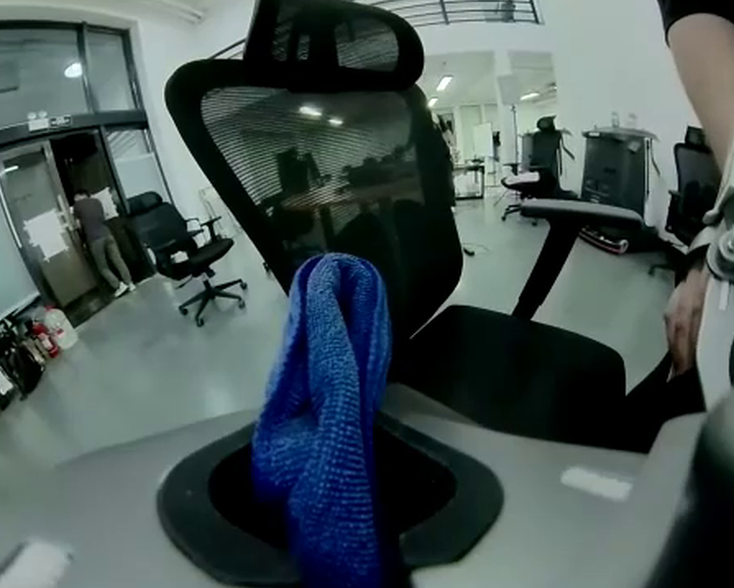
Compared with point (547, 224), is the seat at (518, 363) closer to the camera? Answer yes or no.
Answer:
yes
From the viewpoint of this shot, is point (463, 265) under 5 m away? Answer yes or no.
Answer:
yes
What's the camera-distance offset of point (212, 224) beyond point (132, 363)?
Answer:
about 0.53 m
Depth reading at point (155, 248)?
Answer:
about 1.38 m
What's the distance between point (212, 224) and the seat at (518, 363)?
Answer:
about 2.26 m
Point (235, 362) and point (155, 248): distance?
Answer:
about 1.06 m
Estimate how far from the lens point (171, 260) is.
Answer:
about 1.50 m
